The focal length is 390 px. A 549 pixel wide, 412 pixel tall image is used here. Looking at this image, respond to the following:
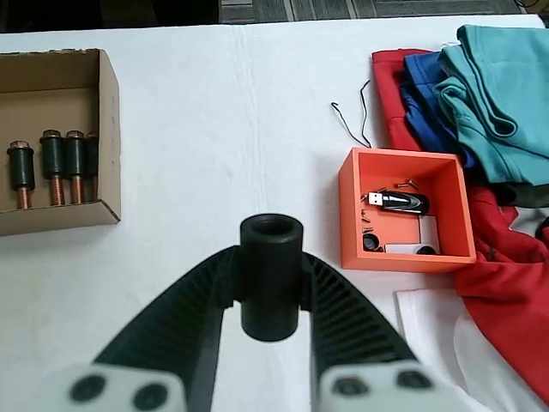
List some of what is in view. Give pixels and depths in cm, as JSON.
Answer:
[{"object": "black threaded sleeve", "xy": [270, 292], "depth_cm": 12.9}, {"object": "orange box", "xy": [352, 211], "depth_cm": 33.8}]

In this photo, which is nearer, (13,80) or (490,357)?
(490,357)

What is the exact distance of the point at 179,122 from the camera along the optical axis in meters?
0.40

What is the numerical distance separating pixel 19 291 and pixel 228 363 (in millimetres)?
187

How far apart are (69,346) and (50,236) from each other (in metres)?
0.10

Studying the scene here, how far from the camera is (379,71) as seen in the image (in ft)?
1.43

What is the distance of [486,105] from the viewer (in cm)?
35.8

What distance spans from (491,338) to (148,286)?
281 millimetres

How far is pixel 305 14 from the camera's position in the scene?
4.509 feet

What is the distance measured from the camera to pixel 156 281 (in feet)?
1.11

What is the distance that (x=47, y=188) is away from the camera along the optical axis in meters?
0.36

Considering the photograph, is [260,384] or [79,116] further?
[79,116]

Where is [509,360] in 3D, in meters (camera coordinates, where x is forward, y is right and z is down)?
(0.288, 0.170, 0.115)

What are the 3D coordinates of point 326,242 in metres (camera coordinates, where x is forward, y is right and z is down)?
(0.367, 0.042, 0.035)

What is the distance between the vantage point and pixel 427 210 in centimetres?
37.9

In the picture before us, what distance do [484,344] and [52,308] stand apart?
13.89 inches

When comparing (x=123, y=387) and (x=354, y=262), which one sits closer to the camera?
(x=123, y=387)

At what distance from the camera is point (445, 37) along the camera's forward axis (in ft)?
1.55
